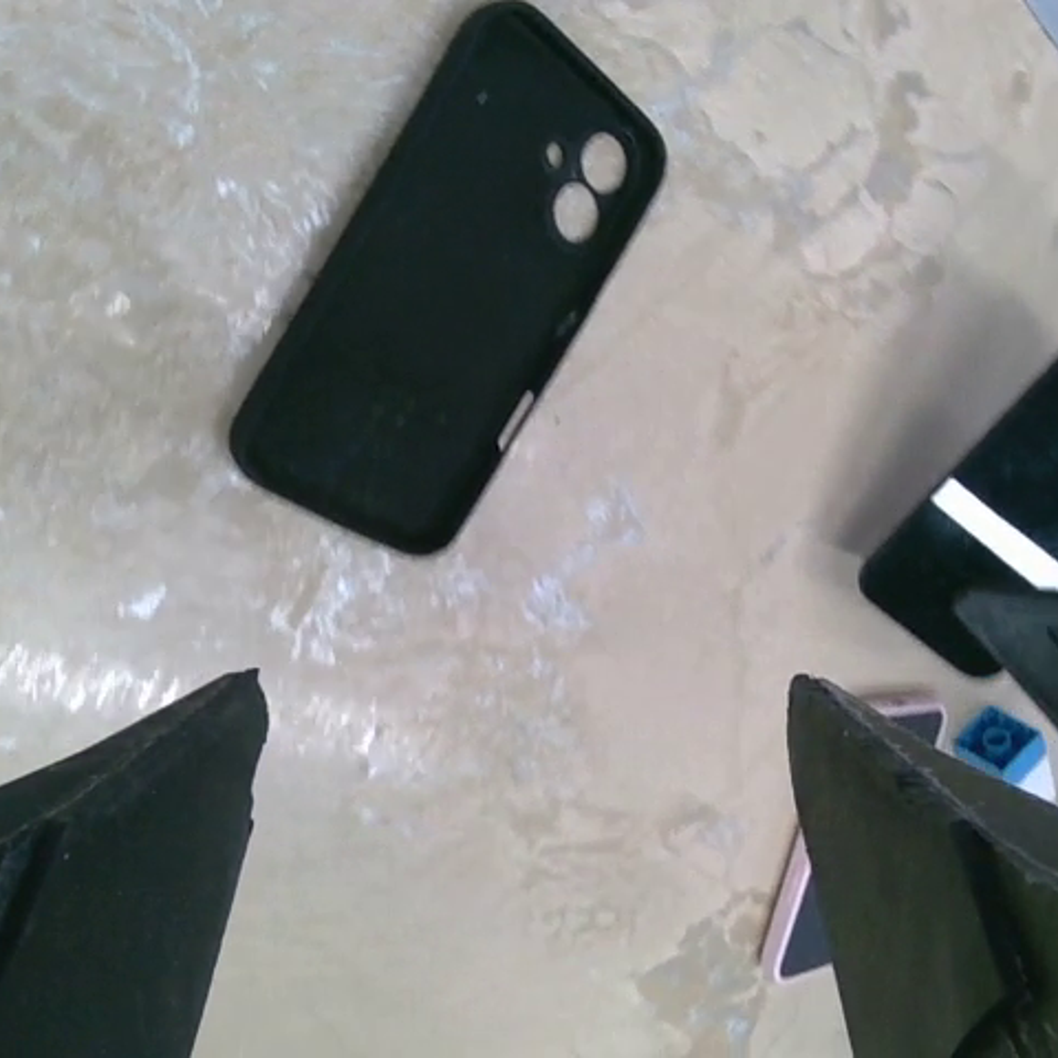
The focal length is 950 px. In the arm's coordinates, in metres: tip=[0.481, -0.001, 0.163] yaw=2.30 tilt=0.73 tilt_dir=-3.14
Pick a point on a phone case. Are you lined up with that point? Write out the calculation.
Phone case: pixel (441, 309)
Where the gripper would land if lowered straight down: (281, 480)
Offset right in the image ≈ 0.048 m
Offset up in the image ≈ 0.045 m
Image right, in the arm's axes = (cos(yaw), sin(yaw)) = (cos(2.30), sin(2.30)) = (-0.666, 0.746)
Image up, in the arm's axes = (-sin(yaw), cos(yaw)) = (-0.746, -0.666)
Move = offset right × image right + offset up × image up = 0.048 × (-0.666, 0.746) + 0.045 × (-0.746, -0.666) = (-0.066, 0.006) m
Target = tip + move = (0.481, -0.001) + (-0.066, 0.006) = (0.415, 0.005) m
Length of the move = √((-0.066)² + 0.006²) = 0.066 m
Lined up (within 0.02 m)? 0.066 ≥ 0.02, so no
